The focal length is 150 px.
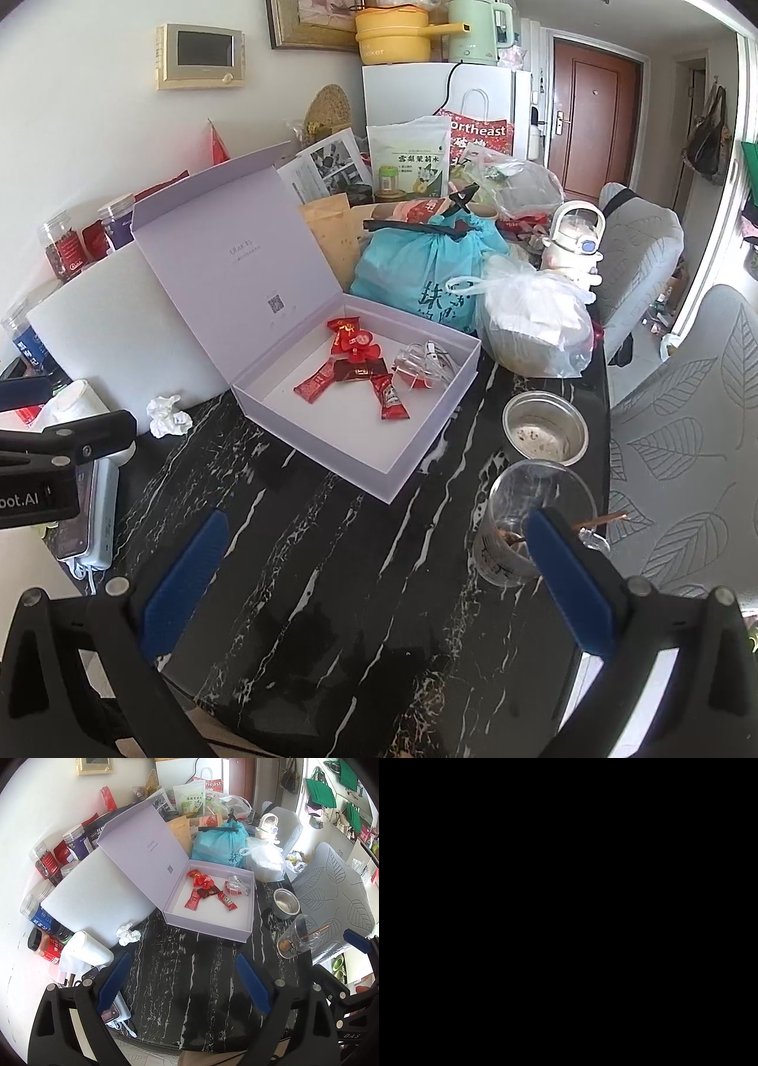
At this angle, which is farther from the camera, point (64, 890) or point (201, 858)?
point (201, 858)

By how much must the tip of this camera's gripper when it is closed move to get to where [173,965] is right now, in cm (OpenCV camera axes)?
(-3.2, 9.3, 20.7)

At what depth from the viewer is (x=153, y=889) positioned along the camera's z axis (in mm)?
327

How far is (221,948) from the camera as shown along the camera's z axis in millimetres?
354

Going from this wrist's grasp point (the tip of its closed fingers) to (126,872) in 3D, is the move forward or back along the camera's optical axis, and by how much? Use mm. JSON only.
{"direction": "forward", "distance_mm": 132}

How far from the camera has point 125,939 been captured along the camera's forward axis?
35.4 cm

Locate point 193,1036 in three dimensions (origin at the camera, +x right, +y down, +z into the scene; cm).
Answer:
(1.4, 27.6, 23.5)

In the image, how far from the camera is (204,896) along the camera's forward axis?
0.425 m

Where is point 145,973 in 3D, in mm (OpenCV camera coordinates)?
(-102, 150, 328)

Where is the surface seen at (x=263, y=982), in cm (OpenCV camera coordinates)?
(4.4, 4.0, 6.7)

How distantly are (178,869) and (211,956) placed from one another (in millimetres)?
259

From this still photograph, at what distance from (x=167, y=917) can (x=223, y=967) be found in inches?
7.43

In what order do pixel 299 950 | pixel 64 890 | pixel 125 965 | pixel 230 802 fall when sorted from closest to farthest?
1. pixel 125 965
2. pixel 64 890
3. pixel 299 950
4. pixel 230 802

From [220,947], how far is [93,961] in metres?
0.317

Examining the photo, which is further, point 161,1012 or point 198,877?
point 198,877

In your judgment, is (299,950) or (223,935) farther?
(223,935)

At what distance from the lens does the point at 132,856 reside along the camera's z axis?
10.72 inches

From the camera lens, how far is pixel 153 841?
32.2cm

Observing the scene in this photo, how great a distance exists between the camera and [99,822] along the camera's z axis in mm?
285

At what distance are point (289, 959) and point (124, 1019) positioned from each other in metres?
0.448

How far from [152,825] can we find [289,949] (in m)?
0.455

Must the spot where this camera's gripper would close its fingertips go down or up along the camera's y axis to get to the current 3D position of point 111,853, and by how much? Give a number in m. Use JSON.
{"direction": "up", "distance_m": 0.145}

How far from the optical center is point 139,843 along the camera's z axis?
28.6 cm

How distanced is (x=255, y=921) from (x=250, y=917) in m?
0.041

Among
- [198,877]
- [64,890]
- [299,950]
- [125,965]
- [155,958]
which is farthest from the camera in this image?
[198,877]

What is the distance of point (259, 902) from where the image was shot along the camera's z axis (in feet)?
1.398

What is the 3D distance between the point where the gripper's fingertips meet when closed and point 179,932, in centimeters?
25.8
